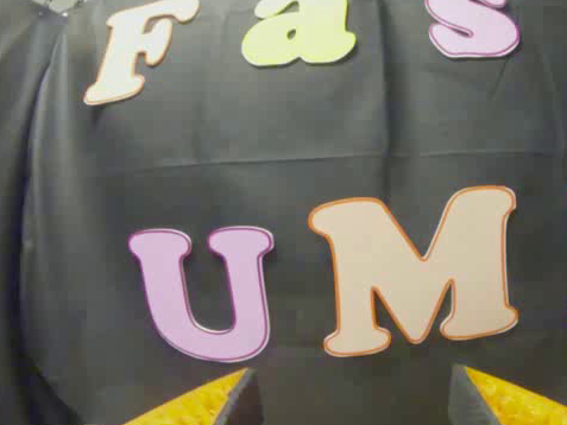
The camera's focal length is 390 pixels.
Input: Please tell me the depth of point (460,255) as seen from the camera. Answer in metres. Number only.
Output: 0.595
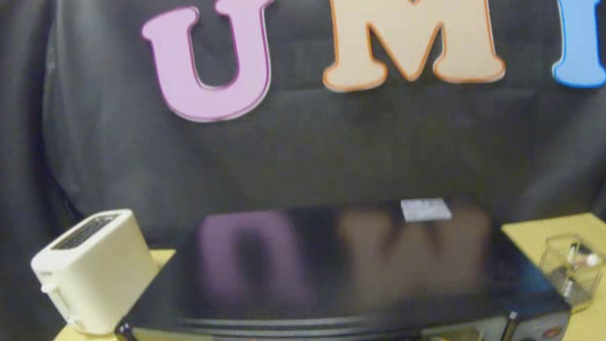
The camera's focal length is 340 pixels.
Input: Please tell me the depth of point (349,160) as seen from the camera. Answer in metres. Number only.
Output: 0.645
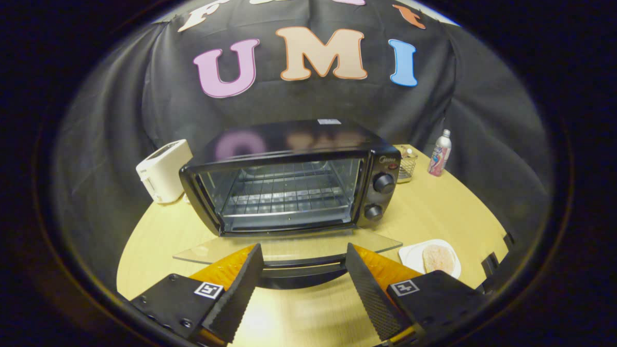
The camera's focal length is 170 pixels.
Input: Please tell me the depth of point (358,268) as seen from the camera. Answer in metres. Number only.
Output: 0.100
